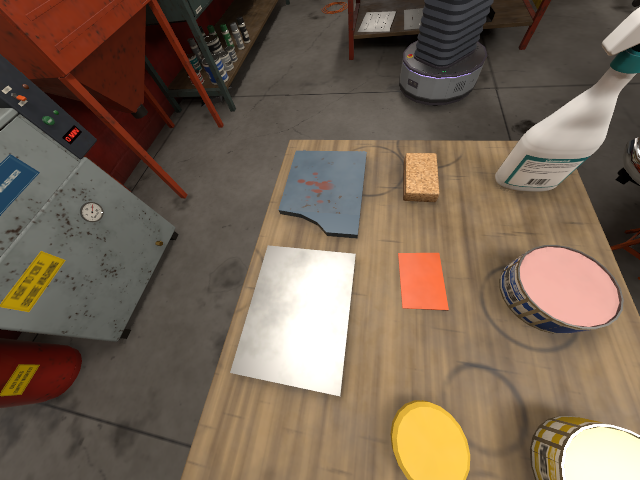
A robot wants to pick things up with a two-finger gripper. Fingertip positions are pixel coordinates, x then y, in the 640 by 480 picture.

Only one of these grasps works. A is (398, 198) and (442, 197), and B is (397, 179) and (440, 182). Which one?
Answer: B

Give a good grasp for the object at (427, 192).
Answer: [[398, 180], [440, 180]]

